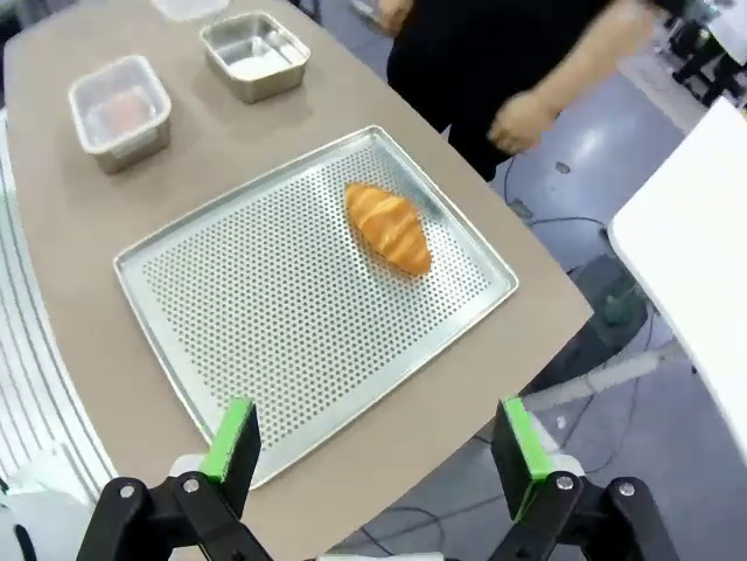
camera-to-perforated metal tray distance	18.1 inches
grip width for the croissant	2.6 inches
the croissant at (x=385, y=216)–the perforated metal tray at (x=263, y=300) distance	6.6 inches
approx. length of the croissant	5.4 inches
